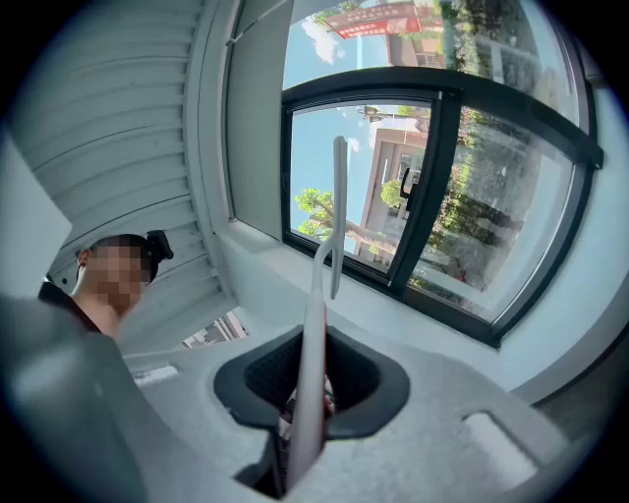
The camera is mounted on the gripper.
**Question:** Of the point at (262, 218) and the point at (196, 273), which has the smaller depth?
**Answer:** The point at (262, 218).

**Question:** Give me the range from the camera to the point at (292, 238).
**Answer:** ~38.4 inches.

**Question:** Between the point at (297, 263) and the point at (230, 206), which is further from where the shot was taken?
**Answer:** The point at (230, 206).

